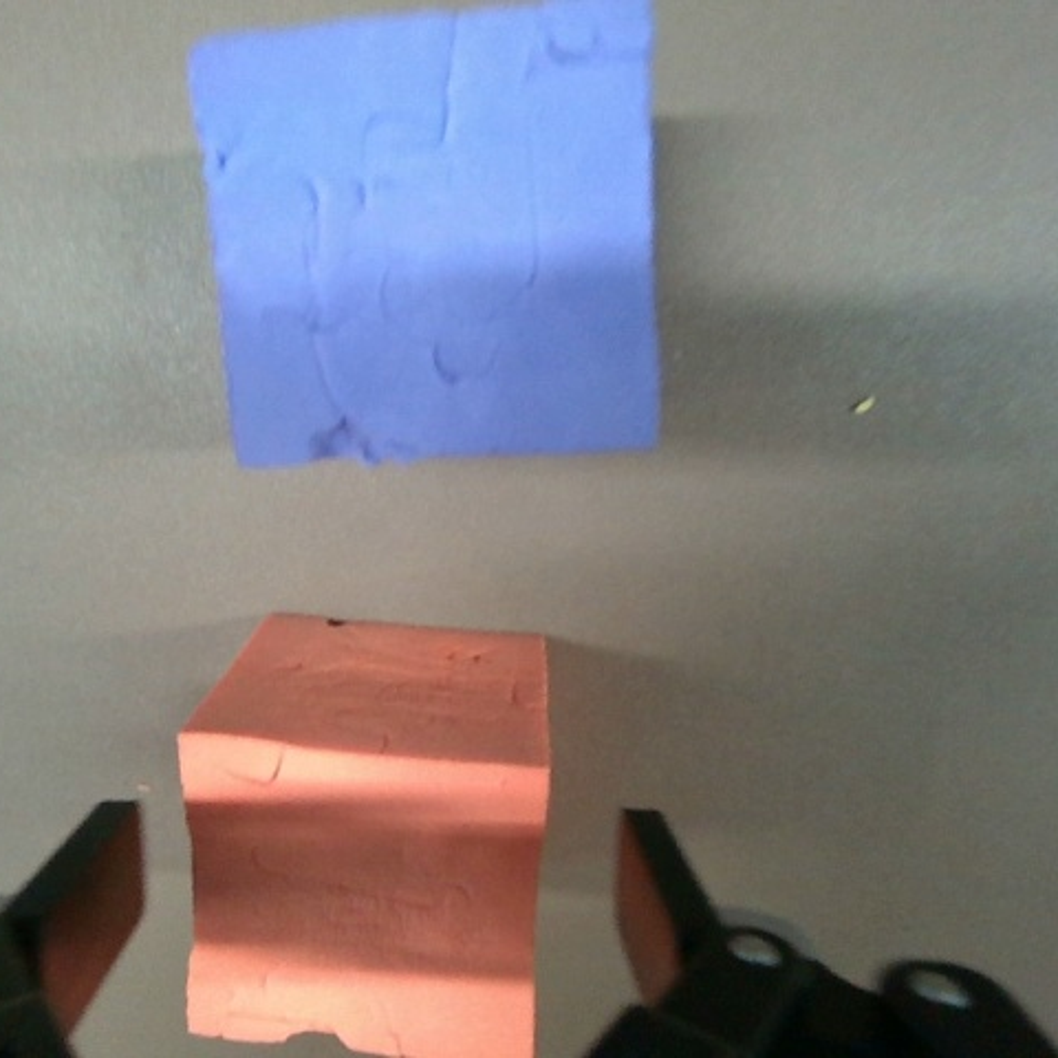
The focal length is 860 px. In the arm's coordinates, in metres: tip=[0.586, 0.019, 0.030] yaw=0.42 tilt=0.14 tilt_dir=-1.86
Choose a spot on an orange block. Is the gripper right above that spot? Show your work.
Orange block: at (364, 849)
Going straight down, the gripper lands at: (380, 861)
Error right in the image ≈ 0.002 m
Error up in the image ≈ 0.017 m
Image right, in the arm's axes = (cos(yaw), sin(yaw)) = (cos(0.42), sin(0.42)) = (0.913, 0.408)
Image up, in the arm's axes = (-sin(yaw), cos(yaw)) = (-0.408, 0.913)
Move = error right · image right + error up · image up = 0.002 · (0.913, 0.408) + 0.017 · (-0.408, 0.913) = (-0.005, 0.016) m
Goal = tip + move = (0.586, 0.019) + (-0.005, 0.016) = (0.581, 0.035) m
Length of the move = √((-0.005)² + 0.016²) = 0.017 m
Lined up (within 0.02 m)? 0.017 < 0.02, so yes
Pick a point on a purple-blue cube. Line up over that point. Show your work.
Purple-blue cube: at (430, 232)
Going straight down, the gripper lands at: (380, 861)
Error right in the image ≈ 0.015 m
Error up in the image ≈ 0.110 m
Image right, in the arm's axes = (cos(yaw), sin(yaw)) = (cos(0.42), sin(0.42)) = (0.913, 0.408)
Image up, in the arm's axes = (-sin(yaw), cos(yaw)) = (-0.408, 0.913)
Move = error right · image right + error up · image up = 0.015 · (0.913, 0.408) + 0.110 · (-0.408, 0.913) = (-0.031, 0.107) m
Goal = tip + move = (0.586, 0.019) + (-0.031, 0.107) = (0.555, 0.126) m
Length of the move = √((-0.031)² + 0.107²) = 0.111 m
Lined up before the move (within 0.02 m)? 0.111 ≥ 0.02, so no
